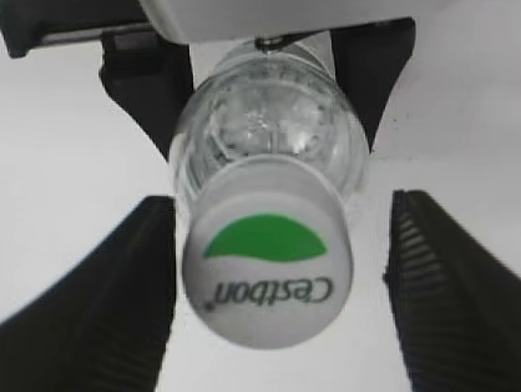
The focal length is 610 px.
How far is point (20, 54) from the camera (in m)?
0.193
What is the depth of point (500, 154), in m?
0.280
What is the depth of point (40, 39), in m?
0.193
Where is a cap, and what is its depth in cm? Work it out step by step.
Position in the image: (264, 265)
Opposite edges: (267, 155), (267, 347)
Apparent size = 347 - 155 = 192 px
True size ≈ 3.6 cm
Distance = focal length · true size / apparent size = 610 · 3.6 / 192 = 11.4 cm
